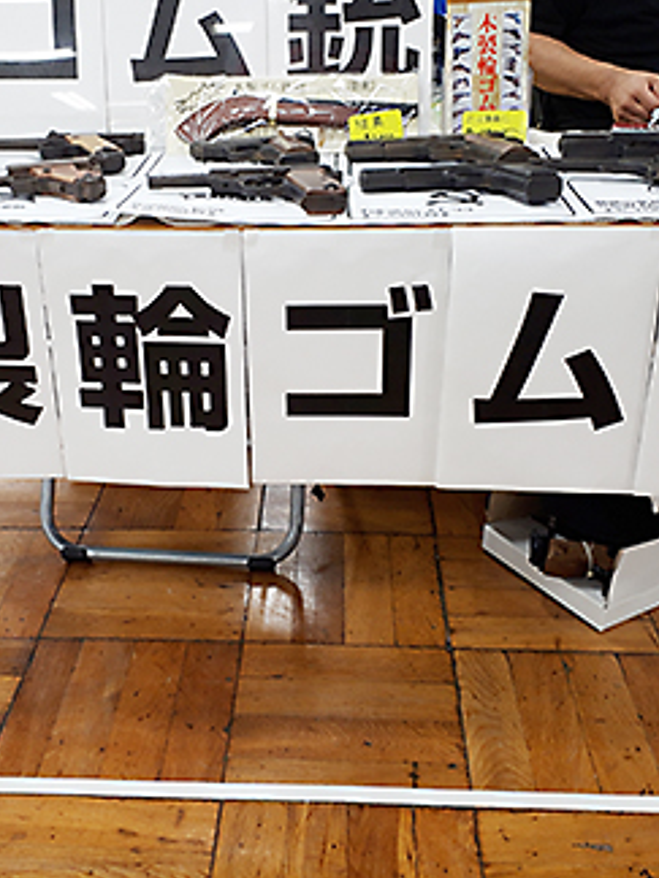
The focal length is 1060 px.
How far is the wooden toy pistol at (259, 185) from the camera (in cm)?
114.6
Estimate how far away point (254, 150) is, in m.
1.347
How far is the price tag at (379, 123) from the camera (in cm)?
138.4
